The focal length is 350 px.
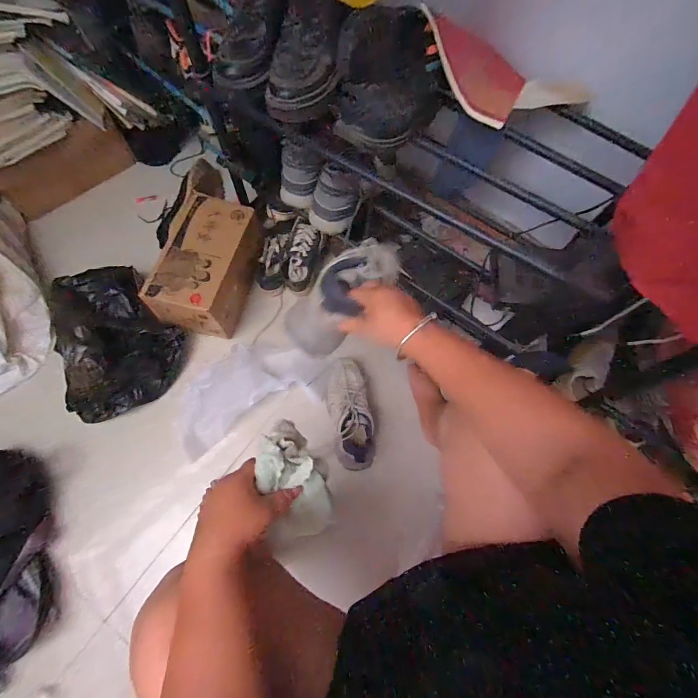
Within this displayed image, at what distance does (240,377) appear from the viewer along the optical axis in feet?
3.011

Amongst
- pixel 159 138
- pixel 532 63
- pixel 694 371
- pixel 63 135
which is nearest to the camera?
pixel 694 371

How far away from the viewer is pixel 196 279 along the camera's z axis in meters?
0.802

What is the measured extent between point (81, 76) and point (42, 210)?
1.223 feet

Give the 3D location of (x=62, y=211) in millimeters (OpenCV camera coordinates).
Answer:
(-842, -404, 1037)

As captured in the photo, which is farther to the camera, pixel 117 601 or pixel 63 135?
pixel 63 135

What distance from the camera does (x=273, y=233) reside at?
986 millimetres

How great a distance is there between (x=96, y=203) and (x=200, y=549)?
3.787 ft

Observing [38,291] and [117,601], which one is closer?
[117,601]

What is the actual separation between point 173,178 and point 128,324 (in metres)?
0.588

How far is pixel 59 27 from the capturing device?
84.9 cm

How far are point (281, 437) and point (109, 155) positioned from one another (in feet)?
3.759

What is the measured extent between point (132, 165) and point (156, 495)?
0.994m

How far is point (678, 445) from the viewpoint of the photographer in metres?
0.500

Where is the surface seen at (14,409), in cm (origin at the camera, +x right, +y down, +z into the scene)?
(-89.6, 16.1, 94.7)

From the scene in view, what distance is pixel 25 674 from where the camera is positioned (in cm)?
70.8

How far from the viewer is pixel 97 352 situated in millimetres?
824

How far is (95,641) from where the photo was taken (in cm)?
73.0

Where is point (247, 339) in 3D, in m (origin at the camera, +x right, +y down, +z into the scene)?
(-0.269, -0.024, 0.931)

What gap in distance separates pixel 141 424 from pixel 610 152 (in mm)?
1133

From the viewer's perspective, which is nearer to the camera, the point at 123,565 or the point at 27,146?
the point at 123,565

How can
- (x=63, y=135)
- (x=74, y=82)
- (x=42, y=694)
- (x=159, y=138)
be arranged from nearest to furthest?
1. (x=42, y=694)
2. (x=74, y=82)
3. (x=63, y=135)
4. (x=159, y=138)

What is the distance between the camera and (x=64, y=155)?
1.005 m
